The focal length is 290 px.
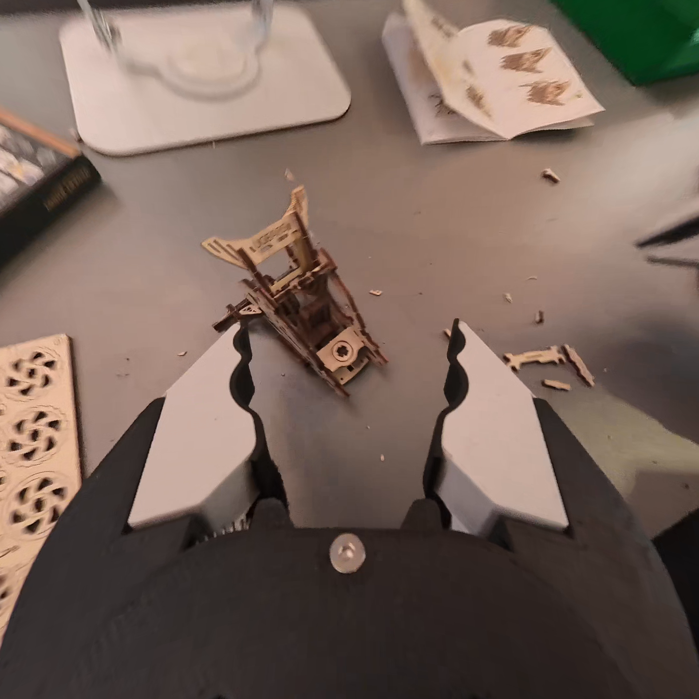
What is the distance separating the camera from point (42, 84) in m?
0.243

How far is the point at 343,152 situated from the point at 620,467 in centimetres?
31.8

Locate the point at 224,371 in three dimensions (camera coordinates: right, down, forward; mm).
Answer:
(-41, 7, 97)

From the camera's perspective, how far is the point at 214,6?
299mm

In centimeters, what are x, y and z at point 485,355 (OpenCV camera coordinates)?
(4.8, 0.2, 10.4)

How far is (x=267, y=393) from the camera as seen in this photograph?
18.5cm

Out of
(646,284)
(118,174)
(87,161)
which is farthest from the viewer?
(646,284)

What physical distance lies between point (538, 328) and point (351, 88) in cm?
28.2

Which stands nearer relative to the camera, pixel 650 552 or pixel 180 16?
pixel 650 552

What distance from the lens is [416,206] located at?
0.247 metres

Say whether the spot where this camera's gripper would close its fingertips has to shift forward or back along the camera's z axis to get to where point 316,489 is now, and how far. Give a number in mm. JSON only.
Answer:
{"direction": "forward", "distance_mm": 19}

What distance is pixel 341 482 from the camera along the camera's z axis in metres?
0.174

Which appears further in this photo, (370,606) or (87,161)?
(87,161)

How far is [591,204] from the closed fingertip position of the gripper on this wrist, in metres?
0.278

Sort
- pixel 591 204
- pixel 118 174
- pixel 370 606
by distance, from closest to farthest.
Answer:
pixel 370 606 → pixel 118 174 → pixel 591 204

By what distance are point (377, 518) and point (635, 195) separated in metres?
0.371

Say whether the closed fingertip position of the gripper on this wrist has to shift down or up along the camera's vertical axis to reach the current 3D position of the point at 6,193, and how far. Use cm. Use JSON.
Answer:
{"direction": "up", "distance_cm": 8.0}

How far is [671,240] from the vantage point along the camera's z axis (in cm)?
14.6

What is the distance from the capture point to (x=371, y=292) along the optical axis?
21.5 centimetres

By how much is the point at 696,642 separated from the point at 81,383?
0.386 meters

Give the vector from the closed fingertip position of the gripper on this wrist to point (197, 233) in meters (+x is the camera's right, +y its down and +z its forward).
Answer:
(-0.112, -0.070, 0.064)

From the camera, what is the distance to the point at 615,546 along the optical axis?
54 millimetres

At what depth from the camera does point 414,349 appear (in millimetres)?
206

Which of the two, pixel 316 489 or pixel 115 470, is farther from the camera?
pixel 316 489

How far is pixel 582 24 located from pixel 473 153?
280 millimetres

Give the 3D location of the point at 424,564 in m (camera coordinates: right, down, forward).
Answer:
(0.012, 0.035, 0.048)

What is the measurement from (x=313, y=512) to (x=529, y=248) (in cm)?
25.9
